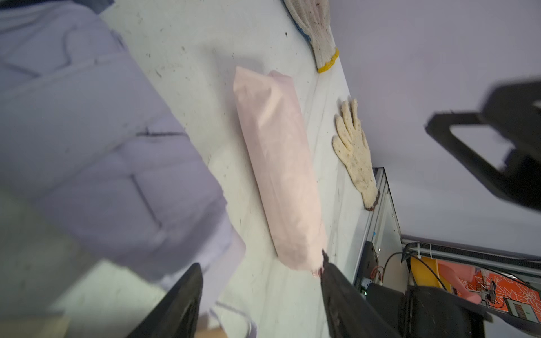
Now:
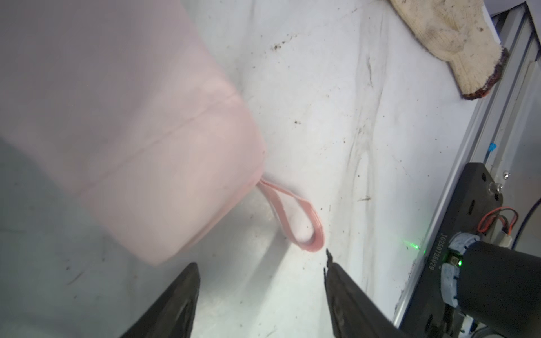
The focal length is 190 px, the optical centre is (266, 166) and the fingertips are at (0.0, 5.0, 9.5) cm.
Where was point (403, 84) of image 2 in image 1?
[348, 201]
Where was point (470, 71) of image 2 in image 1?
[368, 198]
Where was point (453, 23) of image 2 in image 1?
[364, 178]
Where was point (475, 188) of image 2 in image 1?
[369, 255]
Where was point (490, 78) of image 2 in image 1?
[374, 202]
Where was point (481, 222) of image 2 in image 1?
[371, 273]
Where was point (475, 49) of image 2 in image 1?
[369, 189]
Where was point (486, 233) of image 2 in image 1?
[373, 279]
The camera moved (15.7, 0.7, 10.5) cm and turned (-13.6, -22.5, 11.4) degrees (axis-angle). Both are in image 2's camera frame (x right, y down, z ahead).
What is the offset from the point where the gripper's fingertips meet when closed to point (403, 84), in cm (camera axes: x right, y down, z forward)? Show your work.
In image 1: (348, 201)
Lens distortion: small
Without the rotation = (348, 201) rotated by (13.6, 22.5, -11.4) degrees = (463, 128)
Disparity in x = 463 − 403 = 60 px
Pixels from centre = 463 − 266 = 197 px
Depth = (focal length × move right − pixels from centre × move ahead) / disparity = (190 × 15.7 − 197 × 10.5) / 60 = (2983 − 2068.5) / 60 = 914.5 / 60 = 15.2 cm
Right of the camera ≈ 11.0 cm
Down from the camera ≈ -6.2 cm
Offset = (right, down, depth) − fingertips = (11.0, -6.2, 15.2) − (0.0, 5.0, 9.5) = (11.0, -11.2, 5.7) cm
Between the fingers? no
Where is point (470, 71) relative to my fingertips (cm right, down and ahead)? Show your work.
In image 1: (368, 198)
Lens distortion: small, but non-square pixels can throw off triangulation
Estimated depth ≈ 17.7 cm
Right of the camera ≈ 19.1 cm
Down from the camera ≈ -8.4 cm
Offset = (right, down, depth) − fingertips = (19.1, -8.4, 17.7) − (0.0, 5.0, 9.5) = (19.1, -13.4, 8.2) cm
Between the fingers? no
